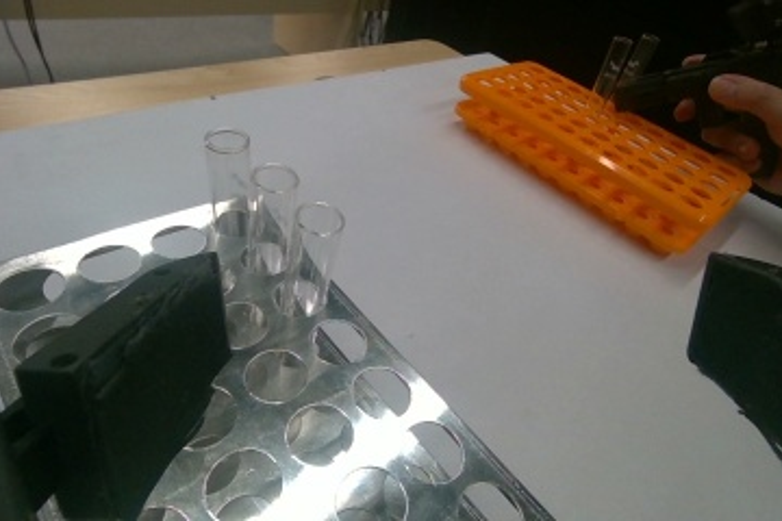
From one end to the other, the orange rack is roughly 233 millimeters.
The picture puts the orange rack at a depth of 358 millimeters.
